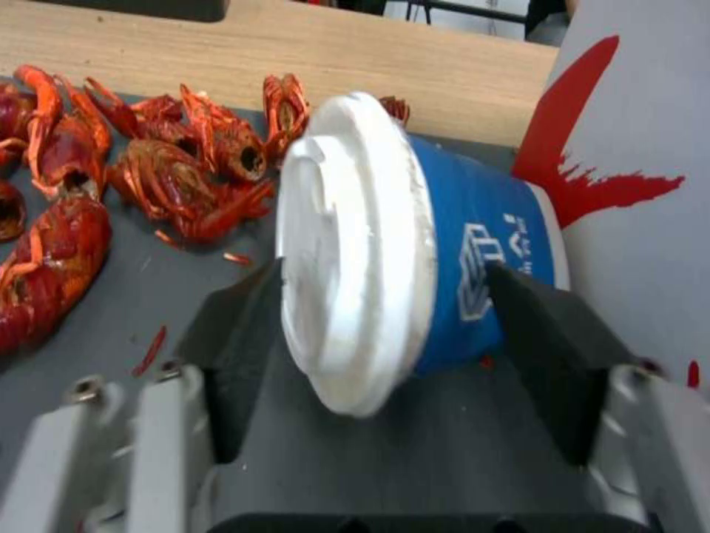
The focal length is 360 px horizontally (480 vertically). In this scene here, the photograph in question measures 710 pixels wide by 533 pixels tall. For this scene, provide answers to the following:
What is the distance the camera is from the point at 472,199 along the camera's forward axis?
135 mm

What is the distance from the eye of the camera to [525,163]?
232 millimetres

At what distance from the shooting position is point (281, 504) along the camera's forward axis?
13.6 centimetres

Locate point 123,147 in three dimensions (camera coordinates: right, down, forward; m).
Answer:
(-0.151, -0.059, 0.233)

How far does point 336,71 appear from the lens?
35.4 cm

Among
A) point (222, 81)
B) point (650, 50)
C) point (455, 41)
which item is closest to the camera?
point (650, 50)

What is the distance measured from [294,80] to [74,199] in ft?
0.500

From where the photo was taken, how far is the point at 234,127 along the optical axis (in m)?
0.212

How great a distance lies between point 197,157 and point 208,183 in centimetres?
2.7

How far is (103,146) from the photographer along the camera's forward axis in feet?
0.717

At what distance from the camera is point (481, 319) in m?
0.138

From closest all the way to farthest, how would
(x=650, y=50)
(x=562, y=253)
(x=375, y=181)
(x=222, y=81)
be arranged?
(x=375, y=181)
(x=650, y=50)
(x=562, y=253)
(x=222, y=81)

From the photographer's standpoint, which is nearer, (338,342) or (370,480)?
(338,342)

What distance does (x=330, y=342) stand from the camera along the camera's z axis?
0.112 metres

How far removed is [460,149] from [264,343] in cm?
25.5

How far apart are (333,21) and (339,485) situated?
40.9cm

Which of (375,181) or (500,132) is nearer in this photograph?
(375,181)

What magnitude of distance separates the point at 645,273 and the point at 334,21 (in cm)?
39.4

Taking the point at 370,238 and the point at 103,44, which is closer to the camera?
the point at 370,238

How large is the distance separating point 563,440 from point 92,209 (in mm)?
203

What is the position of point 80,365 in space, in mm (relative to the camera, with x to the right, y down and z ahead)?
(-120, 32, 156)

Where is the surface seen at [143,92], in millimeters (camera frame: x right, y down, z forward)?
(-172, -107, 291)

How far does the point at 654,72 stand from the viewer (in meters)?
0.132
